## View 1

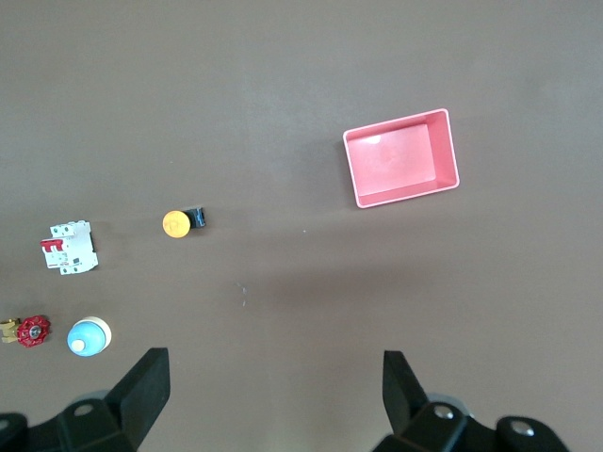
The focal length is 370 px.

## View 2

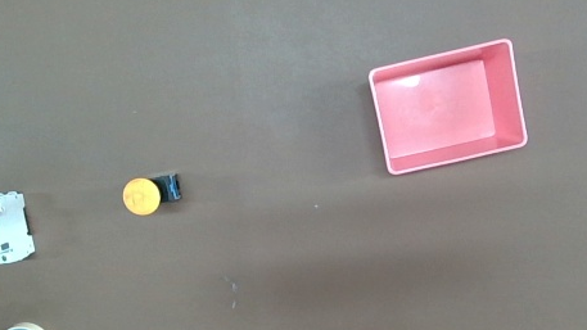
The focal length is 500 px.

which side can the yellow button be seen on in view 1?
Left.
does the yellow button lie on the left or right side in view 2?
Left.
